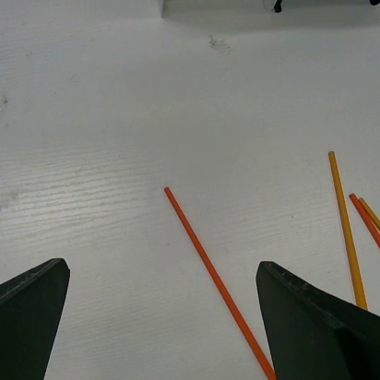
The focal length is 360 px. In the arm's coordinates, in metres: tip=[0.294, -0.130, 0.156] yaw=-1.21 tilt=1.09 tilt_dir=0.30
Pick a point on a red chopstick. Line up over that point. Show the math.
Red chopstick: pixel (221, 285)
Where the gripper would land: (147, 283)
Error right in the image ≈ 0.059 m
Error up in the image ≈ -0.001 m
Image right, in the arm's axes = (cos(yaw), sin(yaw)) = (cos(-1.21), sin(-1.21)) = (0.353, -0.936)
Image up, in the arm's axes = (-sin(yaw), cos(yaw)) = (0.936, 0.353)
Move = error right × image right + error up × image up = 0.059 × (0.353, -0.936) + (-0.001) × (0.936, 0.353) = (0.020, -0.056) m
Goal = tip + move = (0.294, -0.130) + (0.020, -0.056) = (0.314, -0.186) m
Length of the move = √(0.020² + (-0.056)²) = 0.059 m
Lined up before moving (within 0.02 m)? 0.059 ≥ 0.02, so no
